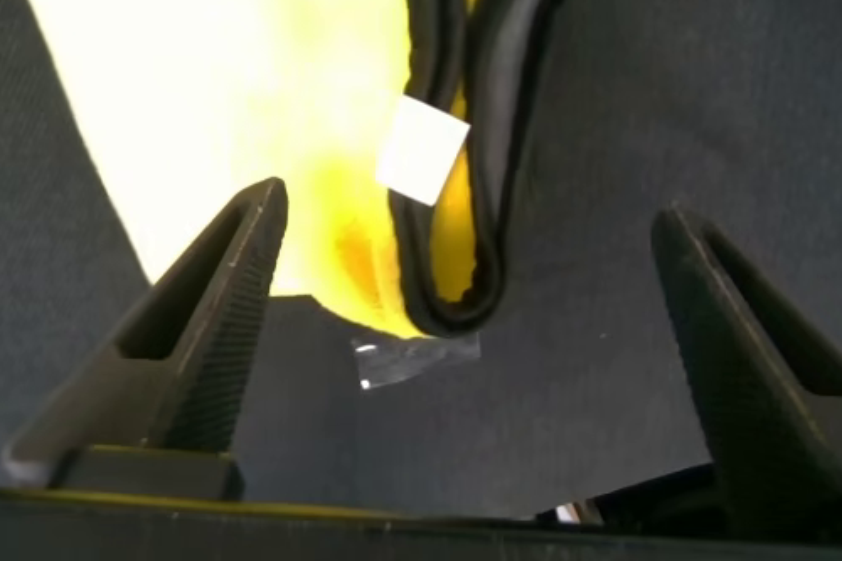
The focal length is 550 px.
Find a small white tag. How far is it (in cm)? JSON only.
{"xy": [425, 140], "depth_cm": 19.6}
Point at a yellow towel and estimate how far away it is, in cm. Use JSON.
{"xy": [229, 54], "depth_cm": 17.8}
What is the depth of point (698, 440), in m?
0.304
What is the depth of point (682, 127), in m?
0.220
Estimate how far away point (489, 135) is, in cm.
20.1
